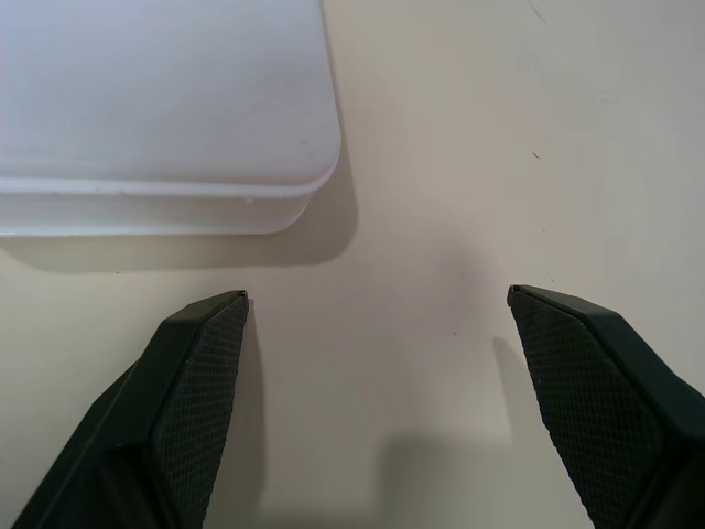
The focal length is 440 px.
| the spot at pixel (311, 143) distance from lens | 11.1 cm |
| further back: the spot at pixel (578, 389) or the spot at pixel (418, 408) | The spot at pixel (418, 408) |
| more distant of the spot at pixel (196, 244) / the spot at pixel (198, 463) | The spot at pixel (196, 244) |
